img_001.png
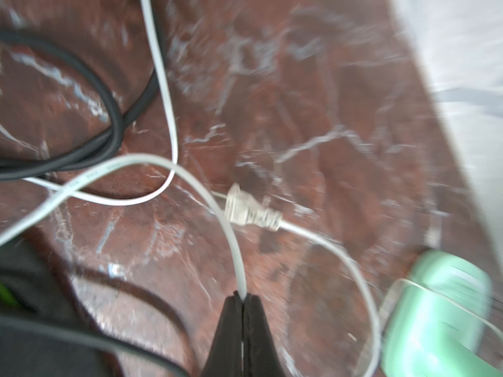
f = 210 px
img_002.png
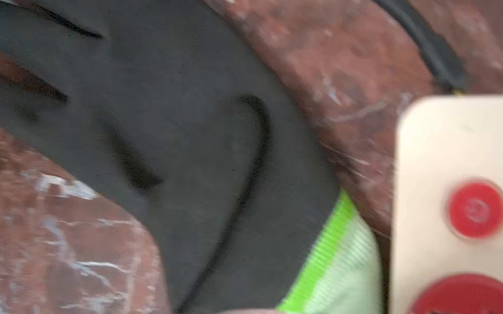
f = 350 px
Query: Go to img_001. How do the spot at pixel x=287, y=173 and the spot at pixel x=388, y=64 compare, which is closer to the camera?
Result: Pretty sure it's the spot at pixel x=287, y=173.
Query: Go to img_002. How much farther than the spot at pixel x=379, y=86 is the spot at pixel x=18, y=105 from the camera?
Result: by 5.8cm
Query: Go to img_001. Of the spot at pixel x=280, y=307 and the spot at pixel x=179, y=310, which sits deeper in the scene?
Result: The farther one is the spot at pixel x=280, y=307.
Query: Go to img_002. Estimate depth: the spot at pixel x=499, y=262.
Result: 8.3cm or so.
